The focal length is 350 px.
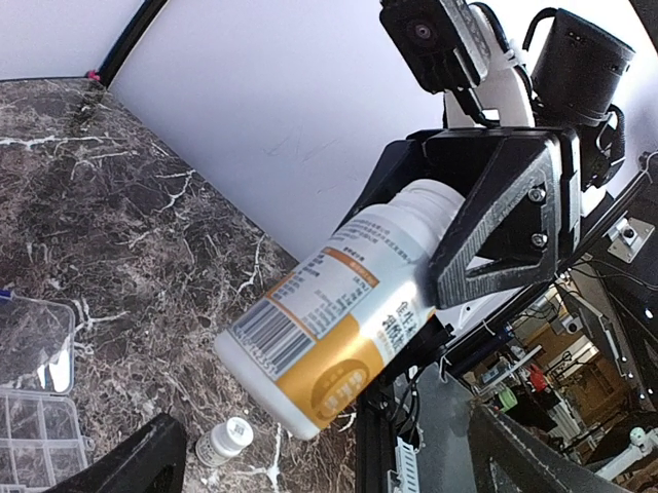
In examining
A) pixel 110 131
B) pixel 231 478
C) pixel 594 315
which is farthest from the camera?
pixel 594 315

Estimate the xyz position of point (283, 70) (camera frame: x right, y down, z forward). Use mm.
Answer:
(-68, -326, 589)

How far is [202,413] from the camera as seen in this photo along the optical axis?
0.28 m

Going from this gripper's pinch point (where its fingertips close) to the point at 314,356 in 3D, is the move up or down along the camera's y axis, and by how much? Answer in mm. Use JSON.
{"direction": "up", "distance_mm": 23}

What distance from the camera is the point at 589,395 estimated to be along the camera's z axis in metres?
3.12

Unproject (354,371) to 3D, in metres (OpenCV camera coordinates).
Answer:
(0.010, 0.038, 0.104)

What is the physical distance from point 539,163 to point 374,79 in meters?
0.54

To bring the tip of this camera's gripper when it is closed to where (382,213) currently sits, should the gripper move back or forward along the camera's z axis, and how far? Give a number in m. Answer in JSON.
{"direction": "forward", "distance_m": 0.034}

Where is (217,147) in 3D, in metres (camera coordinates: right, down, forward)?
(-0.200, -0.196, 0.649)

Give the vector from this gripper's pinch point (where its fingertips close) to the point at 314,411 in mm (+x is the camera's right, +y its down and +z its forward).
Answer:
(-4, -5, 5)

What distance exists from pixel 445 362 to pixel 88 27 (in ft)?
3.46

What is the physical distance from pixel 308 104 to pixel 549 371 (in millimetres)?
4446

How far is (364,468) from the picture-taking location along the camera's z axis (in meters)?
0.37

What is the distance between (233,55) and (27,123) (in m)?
0.39

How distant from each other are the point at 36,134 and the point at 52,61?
8.94 inches

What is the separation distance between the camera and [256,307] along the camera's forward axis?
0.11 meters

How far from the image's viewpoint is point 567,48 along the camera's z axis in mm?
144

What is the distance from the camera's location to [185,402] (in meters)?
0.28

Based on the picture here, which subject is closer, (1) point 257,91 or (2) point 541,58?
(2) point 541,58

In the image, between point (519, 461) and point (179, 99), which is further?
point (179, 99)

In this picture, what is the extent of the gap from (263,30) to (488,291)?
63.1cm

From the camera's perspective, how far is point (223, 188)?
67.7 cm

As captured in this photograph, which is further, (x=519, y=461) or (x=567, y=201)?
(x=567, y=201)

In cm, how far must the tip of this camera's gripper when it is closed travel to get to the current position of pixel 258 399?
2.3

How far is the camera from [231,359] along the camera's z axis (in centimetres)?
10.0

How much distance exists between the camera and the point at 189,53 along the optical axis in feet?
1.92

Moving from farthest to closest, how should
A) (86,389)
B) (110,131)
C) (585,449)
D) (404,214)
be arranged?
1. (585,449)
2. (110,131)
3. (86,389)
4. (404,214)
